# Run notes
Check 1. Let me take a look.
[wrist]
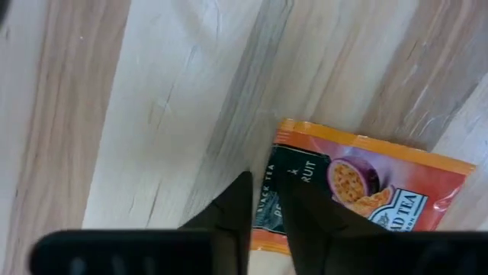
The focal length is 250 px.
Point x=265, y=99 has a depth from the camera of 90 mm.
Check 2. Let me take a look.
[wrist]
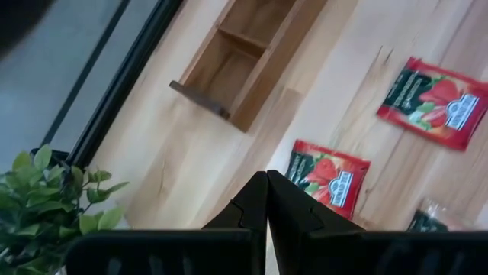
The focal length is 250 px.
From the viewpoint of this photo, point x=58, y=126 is 1672 mm away.
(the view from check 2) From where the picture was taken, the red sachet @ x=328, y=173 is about 239 mm away.
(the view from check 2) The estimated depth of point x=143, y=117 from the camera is 334 mm.
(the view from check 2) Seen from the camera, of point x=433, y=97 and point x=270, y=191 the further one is point x=433, y=97.
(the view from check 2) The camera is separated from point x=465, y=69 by 223 mm.
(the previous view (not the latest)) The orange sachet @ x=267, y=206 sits 104 mm from the camera.
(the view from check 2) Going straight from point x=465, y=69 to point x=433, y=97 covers 38 mm.
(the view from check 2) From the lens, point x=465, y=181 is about 207 mm away.
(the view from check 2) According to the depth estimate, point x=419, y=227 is 209 mm from the camera.
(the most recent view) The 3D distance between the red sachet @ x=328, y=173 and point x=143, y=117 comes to 246 mm.
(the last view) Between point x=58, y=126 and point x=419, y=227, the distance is 2052 mm.
